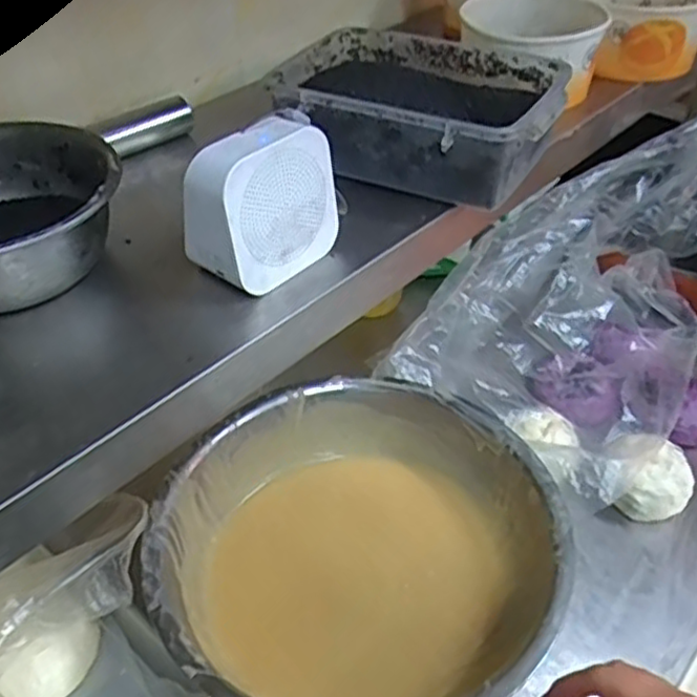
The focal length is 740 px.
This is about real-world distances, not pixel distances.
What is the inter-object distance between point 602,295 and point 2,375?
61.9 cm

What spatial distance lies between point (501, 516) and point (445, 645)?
119mm

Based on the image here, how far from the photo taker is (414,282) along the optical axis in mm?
968

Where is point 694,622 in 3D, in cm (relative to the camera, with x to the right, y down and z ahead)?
(29.2, 23.2, 62.3)

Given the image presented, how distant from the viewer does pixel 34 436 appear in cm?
39.3

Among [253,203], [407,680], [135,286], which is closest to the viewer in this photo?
[253,203]

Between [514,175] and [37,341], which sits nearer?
[37,341]

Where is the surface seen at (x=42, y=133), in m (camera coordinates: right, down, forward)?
(-0.217, -0.152, 0.524)

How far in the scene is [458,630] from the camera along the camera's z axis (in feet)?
1.970

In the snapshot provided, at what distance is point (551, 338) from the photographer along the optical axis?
78.6 centimetres

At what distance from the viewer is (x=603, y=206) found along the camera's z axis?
0.912 metres

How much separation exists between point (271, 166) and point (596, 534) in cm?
45.4

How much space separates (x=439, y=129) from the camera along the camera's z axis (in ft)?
1.681

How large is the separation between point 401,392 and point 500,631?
22.3cm

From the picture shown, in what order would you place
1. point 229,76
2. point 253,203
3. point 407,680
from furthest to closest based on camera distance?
point 229,76
point 407,680
point 253,203

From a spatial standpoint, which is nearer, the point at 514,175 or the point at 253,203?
the point at 253,203

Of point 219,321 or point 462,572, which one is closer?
point 219,321

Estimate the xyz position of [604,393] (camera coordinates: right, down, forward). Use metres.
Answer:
(0.264, 0.046, 0.761)

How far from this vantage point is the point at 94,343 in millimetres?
463

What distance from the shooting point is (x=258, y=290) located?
0.467 metres

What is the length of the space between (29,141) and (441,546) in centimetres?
46.1

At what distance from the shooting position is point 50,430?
0.394 meters

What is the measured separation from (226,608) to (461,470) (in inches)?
9.46
